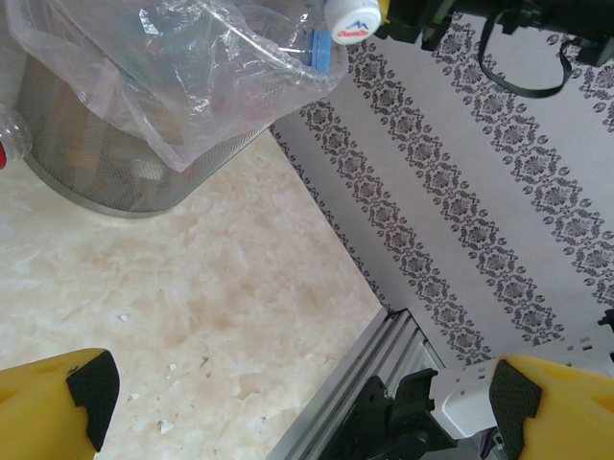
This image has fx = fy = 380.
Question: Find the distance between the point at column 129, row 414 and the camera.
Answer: ~348 millimeters

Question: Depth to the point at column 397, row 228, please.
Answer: ~751 millimeters

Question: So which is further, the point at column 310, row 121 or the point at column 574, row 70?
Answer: the point at column 310, row 121

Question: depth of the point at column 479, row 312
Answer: ~715 millimeters

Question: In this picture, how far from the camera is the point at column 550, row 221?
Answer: ~612 millimeters

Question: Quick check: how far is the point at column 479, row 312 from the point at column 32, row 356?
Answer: ~695 millimeters

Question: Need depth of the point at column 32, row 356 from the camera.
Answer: ~318 millimeters

